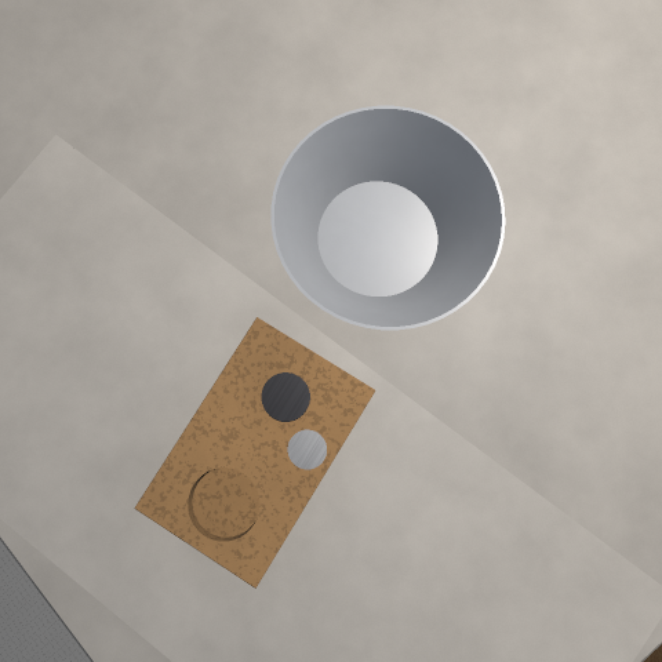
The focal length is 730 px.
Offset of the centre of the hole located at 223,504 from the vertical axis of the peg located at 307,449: 6.5 centimetres
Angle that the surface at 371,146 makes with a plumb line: 31°
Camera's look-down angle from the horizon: 80°
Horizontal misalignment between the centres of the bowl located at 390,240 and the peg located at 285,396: 13.4 centimetres
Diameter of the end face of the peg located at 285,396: 3.2 centimetres
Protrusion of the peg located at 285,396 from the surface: 1.1 centimetres
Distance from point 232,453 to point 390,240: 18.8 centimetres
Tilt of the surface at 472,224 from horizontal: 59°
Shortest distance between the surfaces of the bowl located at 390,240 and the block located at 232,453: 3.5 centimetres
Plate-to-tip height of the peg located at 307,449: 1.6 centimetres
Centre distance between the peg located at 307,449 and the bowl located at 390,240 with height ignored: 15.9 centimetres
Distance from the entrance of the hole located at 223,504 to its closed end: 2.4 centimetres
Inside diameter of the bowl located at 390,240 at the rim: 14.7 centimetres
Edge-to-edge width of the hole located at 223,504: 4.7 centimetres
